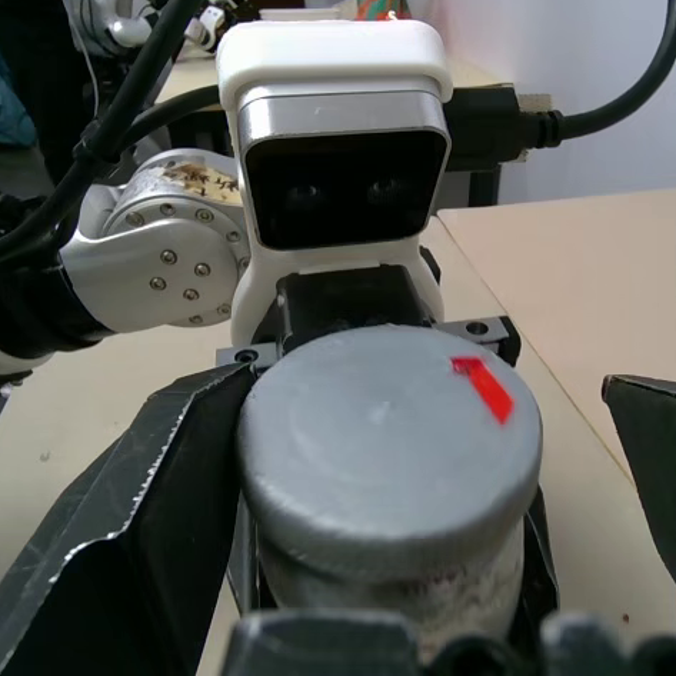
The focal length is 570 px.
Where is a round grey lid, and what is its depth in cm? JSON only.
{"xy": [385, 426], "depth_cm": 8.3}
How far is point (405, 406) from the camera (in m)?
0.085
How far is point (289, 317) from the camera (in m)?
0.135
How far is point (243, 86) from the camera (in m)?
0.104
